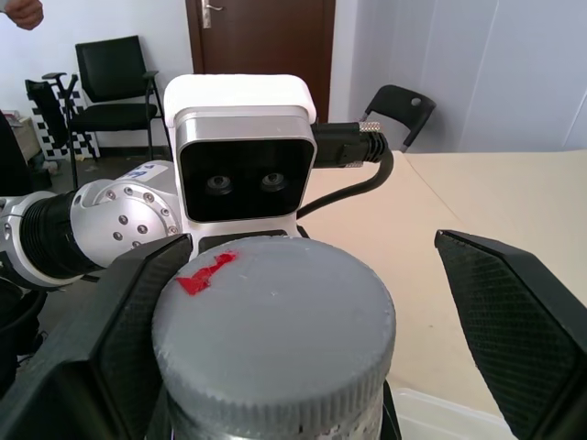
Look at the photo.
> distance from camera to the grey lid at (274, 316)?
68 millimetres
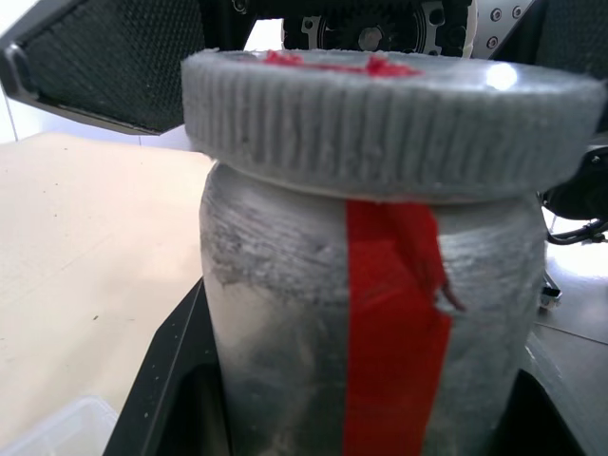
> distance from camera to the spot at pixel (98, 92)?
66 millimetres
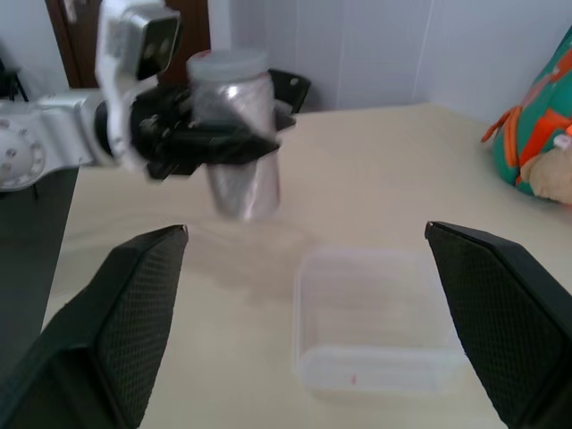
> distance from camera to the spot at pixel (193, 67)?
214 millimetres
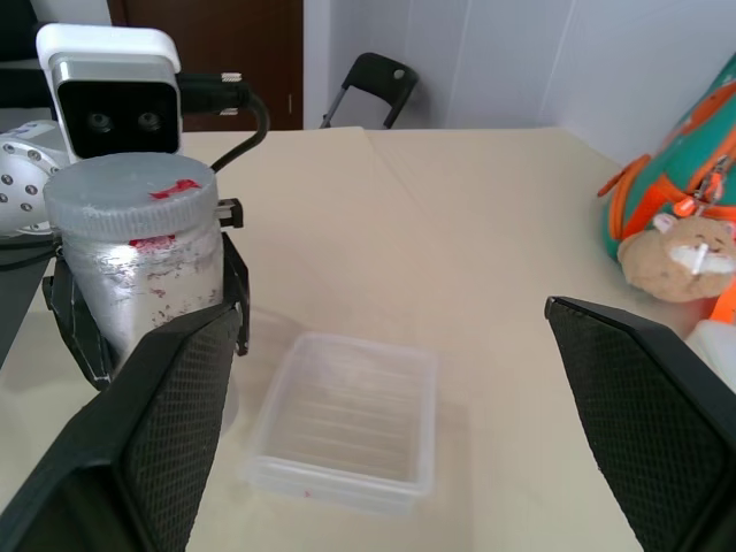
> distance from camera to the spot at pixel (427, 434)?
296 millimetres
